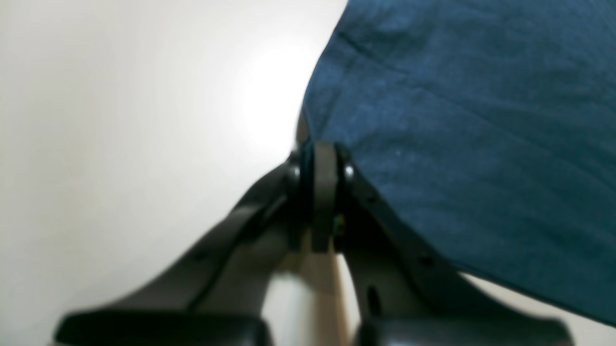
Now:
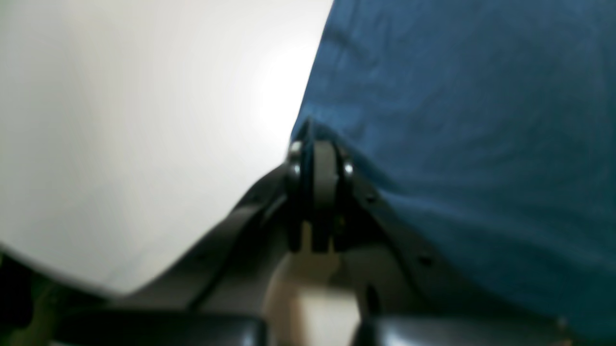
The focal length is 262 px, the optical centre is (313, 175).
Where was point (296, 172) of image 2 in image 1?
on the gripper
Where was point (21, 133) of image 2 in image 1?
out of view
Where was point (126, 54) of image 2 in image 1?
out of view
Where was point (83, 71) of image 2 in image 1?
out of view
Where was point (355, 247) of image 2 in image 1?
on the gripper
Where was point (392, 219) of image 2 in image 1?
on the gripper
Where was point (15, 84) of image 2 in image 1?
out of view
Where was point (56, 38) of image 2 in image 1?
out of view
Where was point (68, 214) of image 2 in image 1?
out of view
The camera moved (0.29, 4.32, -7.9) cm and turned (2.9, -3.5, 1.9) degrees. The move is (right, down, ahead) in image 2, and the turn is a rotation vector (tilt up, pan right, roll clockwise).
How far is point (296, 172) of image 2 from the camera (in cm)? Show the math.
Same point in image 1: it moves with the camera, so can't triangulate
Depth ≈ 10.0 cm
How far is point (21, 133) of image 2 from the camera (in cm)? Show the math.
Same point in image 1: out of view, so can't triangulate
Depth ≈ 17.2 cm
